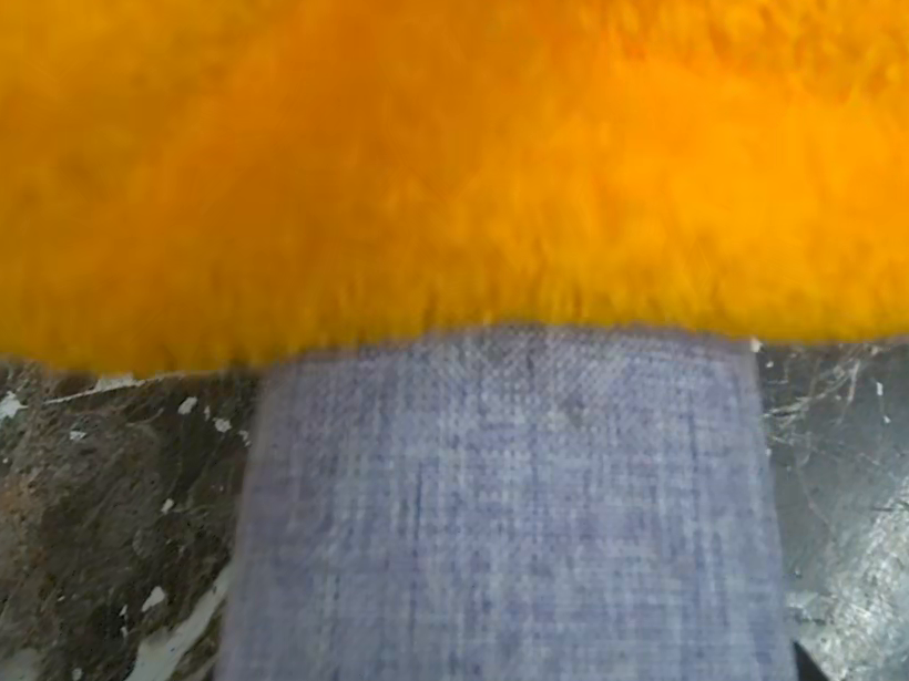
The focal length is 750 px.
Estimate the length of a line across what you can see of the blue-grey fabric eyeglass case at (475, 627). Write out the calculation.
Actual size: about 5.7 cm
Edges: (223, 627), (790, 627)
Size in the image = 790 - 223 = 567 px
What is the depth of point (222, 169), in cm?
7.0
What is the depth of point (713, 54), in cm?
7.3
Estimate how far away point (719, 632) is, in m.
0.073
